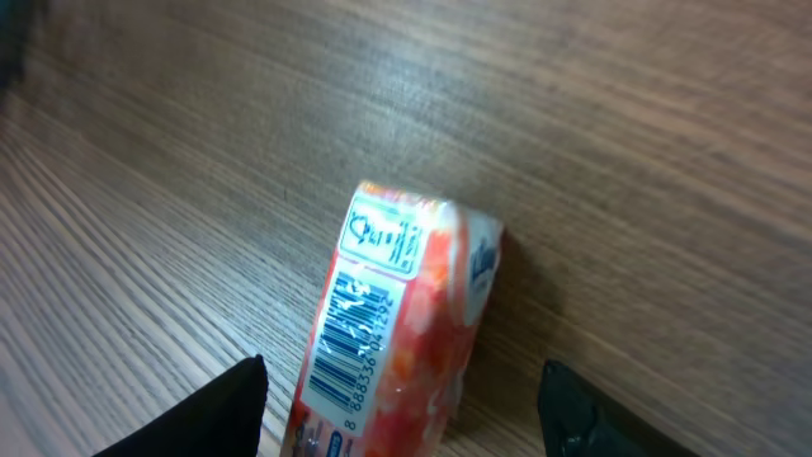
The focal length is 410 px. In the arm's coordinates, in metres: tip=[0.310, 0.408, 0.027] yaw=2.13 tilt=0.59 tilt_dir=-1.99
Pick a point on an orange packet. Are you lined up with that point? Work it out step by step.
Orange packet: at (396, 298)
Going straight down, the gripper lands at: (401, 378)
Offset right in the image ≈ 0.006 m
Offset up in the image ≈ 0.020 m
Image right, in the arm's axes = (cos(yaw), sin(yaw)) = (cos(2.13), sin(2.13)) = (-0.531, 0.848)
Image up, in the arm's axes = (-sin(yaw), cos(yaw)) = (-0.848, -0.531)
Move = offset right × image right + offset up × image up = 0.006 × (-0.531, 0.848) + 0.020 × (-0.848, -0.531) = (-0.020, -0.006) m
Target = tip + move = (0.310, 0.408) + (-0.020, -0.006) = (0.290, 0.402) m
Distance to move = √((-0.020)² + (-0.006)²) = 0.021 m
Lined up (within 0.02 m)? 0.021 ≥ 0.02, so no
